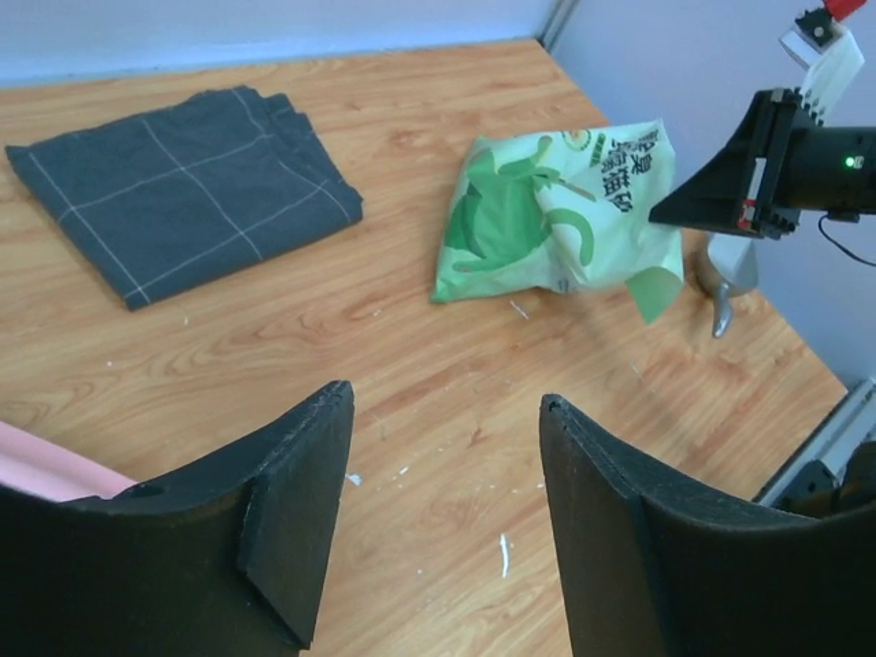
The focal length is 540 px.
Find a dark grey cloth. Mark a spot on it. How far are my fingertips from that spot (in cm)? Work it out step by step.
Where the fingertips would meet: pixel (443, 400), depth ≈ 14.9 cm
Dark grey cloth: pixel (181, 195), depth ≈ 46.9 cm
Ahead = object depth − fingertip depth = 46.9 − 14.9 = 32.0 cm
Right of the fingertips ≈ -23.4 cm
Down from the fingertips ≈ -14.1 cm
Straight-line distance = √(ahead² + right² + down²) = √(32.0² + (-23.4)² + (-14.1)²) = 42.1 cm
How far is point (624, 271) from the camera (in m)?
0.503
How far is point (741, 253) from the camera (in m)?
0.721
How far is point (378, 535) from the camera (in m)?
0.410
